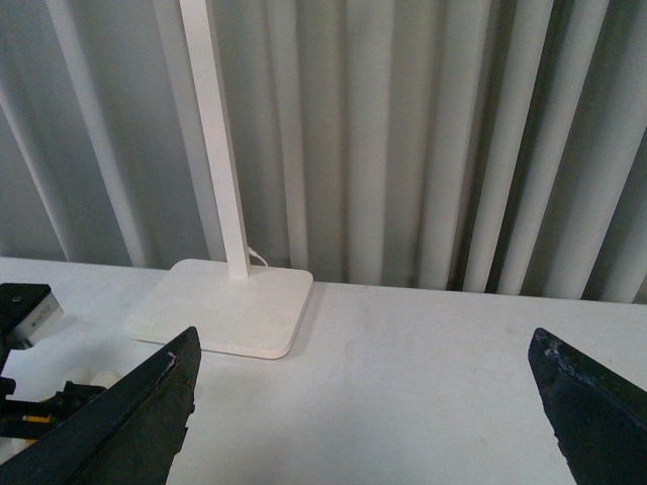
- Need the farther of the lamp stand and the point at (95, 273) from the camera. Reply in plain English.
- My answer is the point at (95, 273).
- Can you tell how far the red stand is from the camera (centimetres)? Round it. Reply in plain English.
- The camera can't see the red stand from here.
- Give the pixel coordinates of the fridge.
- This image doesn't seem to have a fridge in it.
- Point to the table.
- (425, 384)
